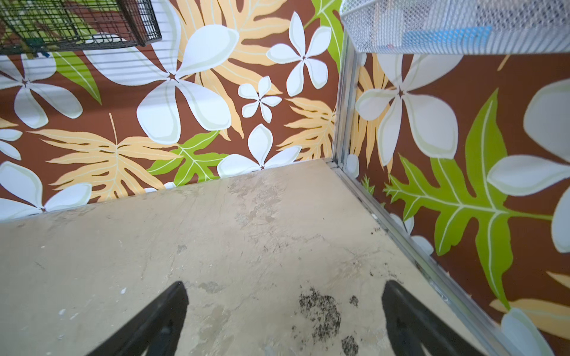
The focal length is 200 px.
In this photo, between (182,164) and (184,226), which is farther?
(182,164)

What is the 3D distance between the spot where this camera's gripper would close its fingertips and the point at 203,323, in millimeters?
216

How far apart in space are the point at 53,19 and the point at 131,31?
0.679 ft

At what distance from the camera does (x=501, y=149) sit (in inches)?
8.94

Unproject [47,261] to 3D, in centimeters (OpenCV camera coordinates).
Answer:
(-38.7, 12.9, 32.6)

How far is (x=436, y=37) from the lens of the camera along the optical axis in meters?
0.190

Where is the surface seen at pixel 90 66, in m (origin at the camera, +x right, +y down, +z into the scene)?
(-0.340, -0.183, 0.352)

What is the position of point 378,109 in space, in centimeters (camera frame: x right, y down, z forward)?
(19.6, -13.2, 41.4)

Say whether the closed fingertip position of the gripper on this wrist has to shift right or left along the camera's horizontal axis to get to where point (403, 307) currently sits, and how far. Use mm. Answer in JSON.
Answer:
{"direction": "right", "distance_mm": 47}

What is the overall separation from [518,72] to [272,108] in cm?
38.5

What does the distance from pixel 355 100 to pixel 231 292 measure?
1.509 ft

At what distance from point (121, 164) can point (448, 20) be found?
0.586m

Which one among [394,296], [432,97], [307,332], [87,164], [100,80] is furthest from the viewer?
[87,164]

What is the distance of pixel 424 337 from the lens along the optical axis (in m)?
0.068

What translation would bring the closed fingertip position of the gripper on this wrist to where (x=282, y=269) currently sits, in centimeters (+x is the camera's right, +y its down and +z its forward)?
(-0.2, 7.7, 20.3)

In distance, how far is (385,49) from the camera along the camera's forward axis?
0.755 ft

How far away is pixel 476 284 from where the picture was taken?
0.282 m

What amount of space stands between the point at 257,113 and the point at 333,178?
229mm

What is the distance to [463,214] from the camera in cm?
28.2

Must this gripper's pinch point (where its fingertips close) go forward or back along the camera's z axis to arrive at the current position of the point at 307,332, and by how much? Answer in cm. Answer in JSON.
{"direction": "forward", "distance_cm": 14.0}

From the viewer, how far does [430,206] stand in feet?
1.100

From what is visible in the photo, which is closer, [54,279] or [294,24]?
[54,279]

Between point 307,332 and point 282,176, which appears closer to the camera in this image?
point 307,332

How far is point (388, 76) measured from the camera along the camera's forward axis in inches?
14.68

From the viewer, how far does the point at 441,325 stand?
0.221 ft

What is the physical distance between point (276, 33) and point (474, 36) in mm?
334

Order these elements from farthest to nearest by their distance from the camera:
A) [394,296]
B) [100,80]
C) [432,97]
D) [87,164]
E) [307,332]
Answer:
1. [87,164]
2. [100,80]
3. [432,97]
4. [307,332]
5. [394,296]
